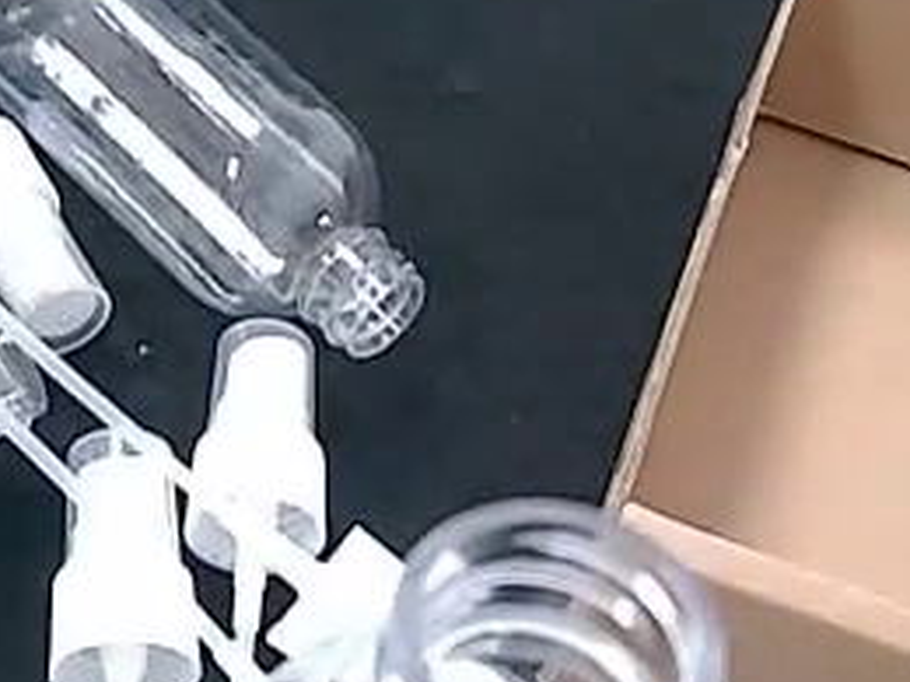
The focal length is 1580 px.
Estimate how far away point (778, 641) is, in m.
0.218
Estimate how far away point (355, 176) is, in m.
0.272
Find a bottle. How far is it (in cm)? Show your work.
Location: (236, 176)
Endpoints: (99, 200), (253, 37)
Span in pixels = √((253 - 99)² + (200 - 37)²) = 224 px
Real span ≈ 3.9 cm
Distance = focal length · real span / span in pixels = 1580 · 3.9 / 224 = 27.5 cm
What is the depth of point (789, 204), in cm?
30.5
